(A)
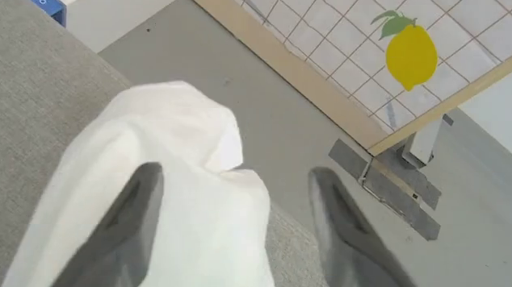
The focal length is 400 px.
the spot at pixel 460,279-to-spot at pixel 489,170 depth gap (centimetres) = 15.2
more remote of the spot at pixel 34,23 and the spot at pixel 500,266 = spot at pixel 500,266
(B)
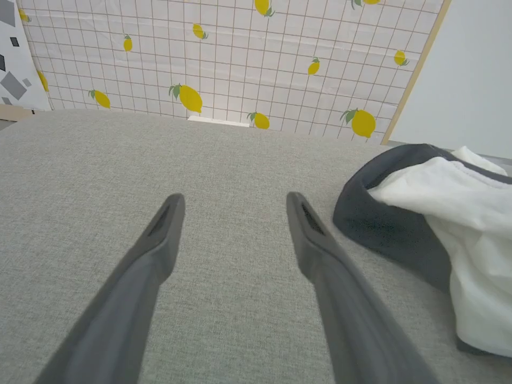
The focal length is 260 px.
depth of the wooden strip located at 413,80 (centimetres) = 80.2
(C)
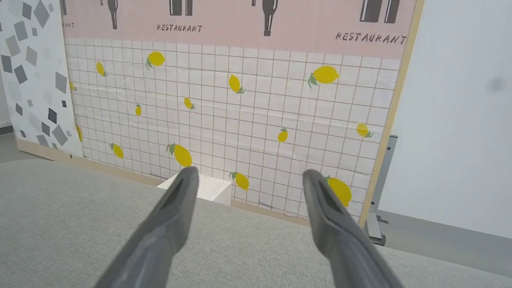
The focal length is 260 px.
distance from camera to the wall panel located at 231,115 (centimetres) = 89.2
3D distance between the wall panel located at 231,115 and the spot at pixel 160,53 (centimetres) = 33.6
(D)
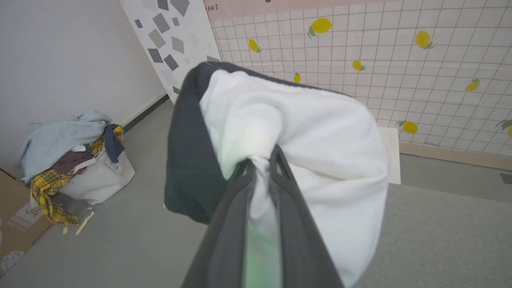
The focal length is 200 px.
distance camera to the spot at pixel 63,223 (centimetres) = 89.2
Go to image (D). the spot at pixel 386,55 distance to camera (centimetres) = 64.8
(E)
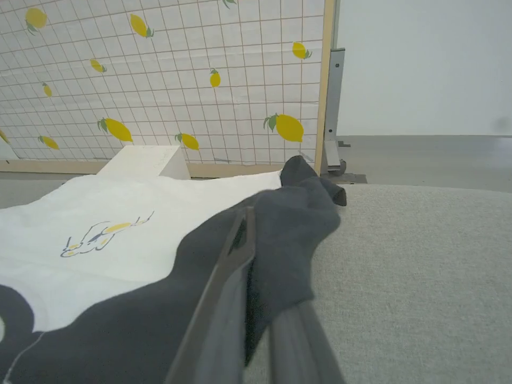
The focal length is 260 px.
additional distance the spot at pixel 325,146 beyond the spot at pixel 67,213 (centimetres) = 65.1
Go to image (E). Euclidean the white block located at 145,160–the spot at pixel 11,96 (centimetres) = 54.7
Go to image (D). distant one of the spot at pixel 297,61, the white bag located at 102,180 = white bag located at 102,180
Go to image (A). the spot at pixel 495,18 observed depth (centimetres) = 50.2
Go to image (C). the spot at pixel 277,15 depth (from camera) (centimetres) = 75.8
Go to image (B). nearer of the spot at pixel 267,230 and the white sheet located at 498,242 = white sheet located at 498,242
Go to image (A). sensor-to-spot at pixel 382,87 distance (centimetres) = 64.9
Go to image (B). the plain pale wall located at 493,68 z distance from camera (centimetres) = 93.3
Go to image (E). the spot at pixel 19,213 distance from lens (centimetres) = 27.4
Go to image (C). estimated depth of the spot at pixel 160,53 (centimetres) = 90.5
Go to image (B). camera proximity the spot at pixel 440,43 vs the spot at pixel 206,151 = spot at pixel 206,151
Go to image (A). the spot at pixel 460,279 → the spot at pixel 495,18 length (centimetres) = 46.8
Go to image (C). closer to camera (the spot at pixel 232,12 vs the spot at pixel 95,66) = spot at pixel 232,12
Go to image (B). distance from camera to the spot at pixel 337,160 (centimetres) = 34.6
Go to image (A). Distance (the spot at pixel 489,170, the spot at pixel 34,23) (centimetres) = 93.5
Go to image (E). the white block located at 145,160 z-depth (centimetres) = 83.8
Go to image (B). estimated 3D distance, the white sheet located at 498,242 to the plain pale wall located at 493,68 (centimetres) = 111.8
